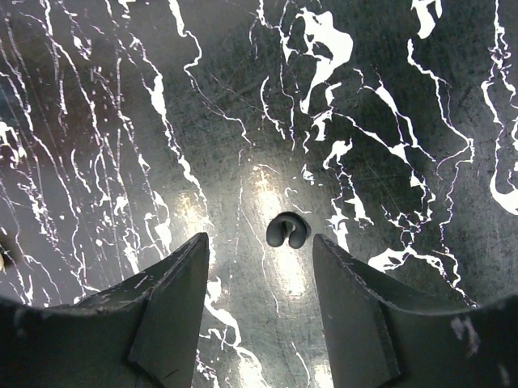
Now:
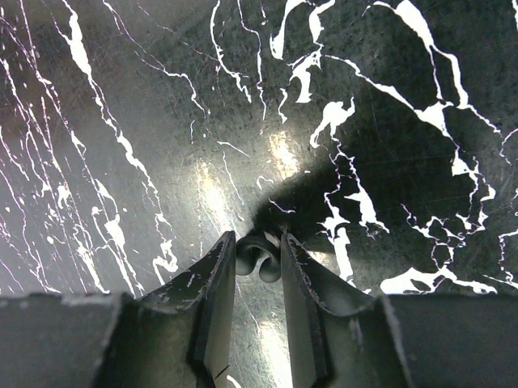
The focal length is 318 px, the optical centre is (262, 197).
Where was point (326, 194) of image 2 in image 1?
[332, 199]
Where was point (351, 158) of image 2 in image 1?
[349, 176]
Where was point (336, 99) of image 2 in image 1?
[340, 139]
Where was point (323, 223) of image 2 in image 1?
[330, 219]
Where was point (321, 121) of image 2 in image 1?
[331, 152]
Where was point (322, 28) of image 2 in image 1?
[333, 97]
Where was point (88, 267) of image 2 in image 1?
[132, 264]
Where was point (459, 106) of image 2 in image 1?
[412, 145]
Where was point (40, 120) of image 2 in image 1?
[113, 145]
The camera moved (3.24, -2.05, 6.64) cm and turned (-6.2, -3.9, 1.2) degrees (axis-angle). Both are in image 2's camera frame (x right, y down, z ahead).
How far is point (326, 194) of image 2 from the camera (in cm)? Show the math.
In image 1: (332, 199)
Lens distortion: small
Without the rotation = (332, 199) rotated by (6.2, 3.9, -1.2) degrees = (355, 162)
Shift in y = 162 - 194 = -32 px
Pixels from centre = 162 - 197 = -35 px
Depth = (focal length * move down - pixels from centre * move ahead) / shift = (318 * (-2.05) - (-35) * 6.64) / (-32) = (-651.9 - (-232.4)) / (-32) = -419.5 / (-32) = 13.1 cm
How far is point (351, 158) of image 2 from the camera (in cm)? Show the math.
In image 1: (349, 176)
Lens distortion: small
Without the rotation = (349, 176) rotated by (6.2, 3.9, -1.2) degrees = (373, 138)
Shift in x = 373 - 351 = 22 px
Pixels from centre = 373 - 262 = 111 px
Depth = (focal length * move right - pixels from centre * move ahead) / shift = (318 * 3.24 - 111 * 6.64) / 22 = (1030.32 - 737.04) / 22 = 293.28 / 22 = 13.3 cm
